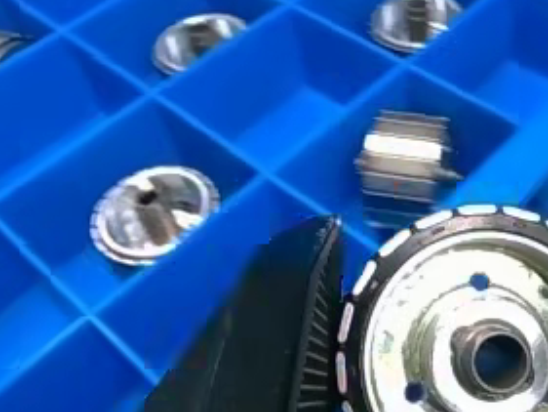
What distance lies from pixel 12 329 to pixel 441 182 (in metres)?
0.130

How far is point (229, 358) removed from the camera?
7.1 centimetres

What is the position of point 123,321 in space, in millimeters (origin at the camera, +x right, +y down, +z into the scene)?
(-36, 28, 200)

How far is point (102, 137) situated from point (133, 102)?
0.028 metres

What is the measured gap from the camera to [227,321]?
7.6 centimetres

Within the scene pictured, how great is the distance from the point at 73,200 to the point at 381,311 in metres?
0.162

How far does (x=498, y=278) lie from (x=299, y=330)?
2.9 cm

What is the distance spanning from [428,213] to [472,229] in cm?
12.7

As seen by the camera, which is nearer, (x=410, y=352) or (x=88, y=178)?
(x=410, y=352)

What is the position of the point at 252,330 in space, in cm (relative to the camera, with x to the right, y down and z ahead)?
(-0.2, 1.2, 7.4)

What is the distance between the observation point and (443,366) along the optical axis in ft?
0.288

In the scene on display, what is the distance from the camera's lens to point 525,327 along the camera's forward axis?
3.44 inches

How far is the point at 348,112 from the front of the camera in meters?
0.221

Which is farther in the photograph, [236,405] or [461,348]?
[461,348]

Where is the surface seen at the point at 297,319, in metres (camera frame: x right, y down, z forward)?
(0.002, 0.011, 0.075)

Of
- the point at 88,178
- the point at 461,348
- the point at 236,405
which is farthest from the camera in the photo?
the point at 88,178

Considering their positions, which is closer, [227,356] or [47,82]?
[227,356]

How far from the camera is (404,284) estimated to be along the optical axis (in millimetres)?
91

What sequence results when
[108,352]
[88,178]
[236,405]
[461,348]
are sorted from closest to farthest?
[236,405] → [461,348] → [108,352] → [88,178]

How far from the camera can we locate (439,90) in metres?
0.223

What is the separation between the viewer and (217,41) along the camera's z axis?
0.270 m

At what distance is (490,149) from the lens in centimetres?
21.9
